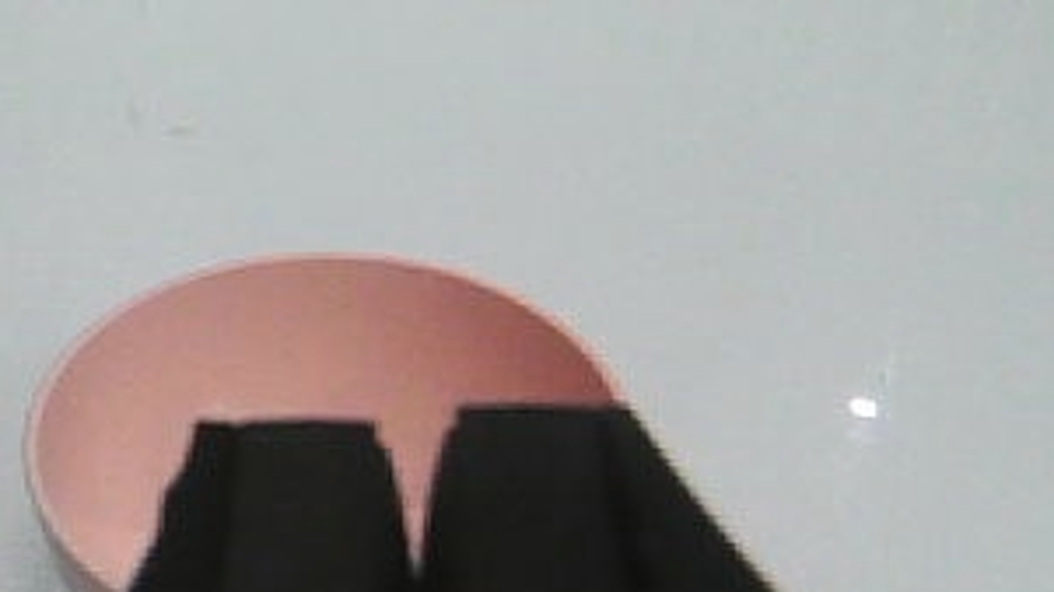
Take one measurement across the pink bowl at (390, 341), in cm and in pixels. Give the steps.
Actual size ≈ 13.6 cm
Edges: (31, 476), (573, 337)
Size in pixels = √((573 − 31)² + (476 − 337)²) = 560 px
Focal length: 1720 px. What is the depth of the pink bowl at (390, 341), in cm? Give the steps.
Distance from the camera = focal length × actual size ÷ size in pixels = 1720 × 13.6 ÷ 560 = 41.8 cm
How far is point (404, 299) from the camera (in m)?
0.449
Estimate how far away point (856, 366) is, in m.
0.512
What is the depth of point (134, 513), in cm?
40.2
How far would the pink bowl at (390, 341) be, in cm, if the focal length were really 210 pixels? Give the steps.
Distance from the camera = focal length × actual size ÷ size in pixels = 210 × 13.6 ÷ 560 = 5.1 cm
